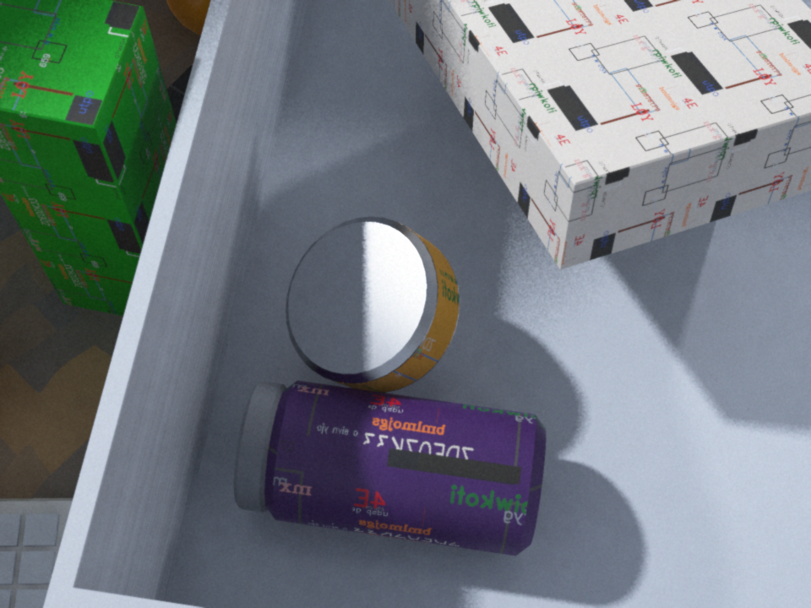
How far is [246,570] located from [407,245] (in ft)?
0.60

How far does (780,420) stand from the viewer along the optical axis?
64.4 cm

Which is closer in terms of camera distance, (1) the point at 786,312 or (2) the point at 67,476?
(2) the point at 67,476

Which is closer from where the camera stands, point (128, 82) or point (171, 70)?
point (128, 82)

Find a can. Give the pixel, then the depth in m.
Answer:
(372, 305), 0.583 m

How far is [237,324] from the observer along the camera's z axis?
665mm

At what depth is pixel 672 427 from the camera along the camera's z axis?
0.64 m

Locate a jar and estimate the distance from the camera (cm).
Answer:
[391, 465], 56.0 cm

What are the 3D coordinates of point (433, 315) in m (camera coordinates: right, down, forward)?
(0.014, 0.005, 0.571)

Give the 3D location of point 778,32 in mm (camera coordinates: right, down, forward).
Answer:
(182, -132, 583)

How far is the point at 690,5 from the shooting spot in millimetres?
596

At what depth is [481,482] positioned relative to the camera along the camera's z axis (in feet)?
1.83

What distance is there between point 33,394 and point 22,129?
0.19 m

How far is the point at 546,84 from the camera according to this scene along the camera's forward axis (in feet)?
1.83

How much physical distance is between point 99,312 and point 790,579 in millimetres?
396

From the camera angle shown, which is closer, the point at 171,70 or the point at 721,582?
the point at 721,582

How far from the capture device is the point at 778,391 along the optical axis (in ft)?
2.14

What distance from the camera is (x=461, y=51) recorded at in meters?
0.60

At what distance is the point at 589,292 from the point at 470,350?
0.253ft
